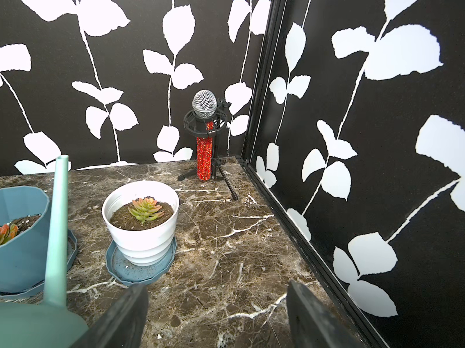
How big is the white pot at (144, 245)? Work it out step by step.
Real span: about 15.0 cm
Opposite edges: (129, 183), (163, 256)
Apparent span = sqrt((163 - 129)^2 + (256 - 183)^2) = 81 px
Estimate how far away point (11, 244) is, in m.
0.268
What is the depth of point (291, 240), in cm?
47.4
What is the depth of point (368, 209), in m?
0.380
